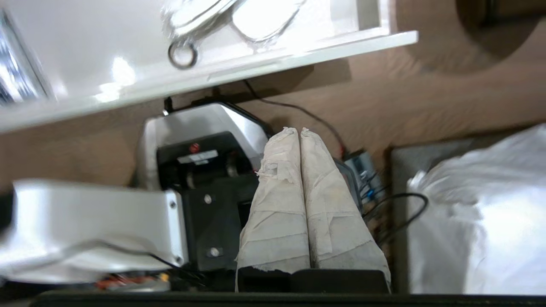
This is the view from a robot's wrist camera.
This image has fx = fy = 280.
- Give the 3D distance separating the spot at (68, 57) and the spot at (260, 33). In inches, please. Roughly is fine. Answer in JSON.
- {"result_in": 19}
- Which sits in front relative to the camera, the spot at (449, 222) or the spot at (500, 106)? Answer in JSON.
- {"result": "spot at (449, 222)"}
- What distance is there between the spot at (500, 106) and the spot at (495, 238)? In inches, please. Roughly is fine. Answer in JSON.
- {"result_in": 26}
- How far away from the viewer does the spot at (402, 85) sit? In inches, please. Roughly is fine. Answer in JSON.
- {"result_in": 40}
- Tell me the distance between the spot at (208, 33) and the spot at (449, 222). In inches, please. Roughly is fine. Answer in JSON.
- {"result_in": 27}
- I'd like the distance from the camera to the spot at (495, 238). In inches, please. Roughly is fine. Answer in JSON.
- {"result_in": 21}
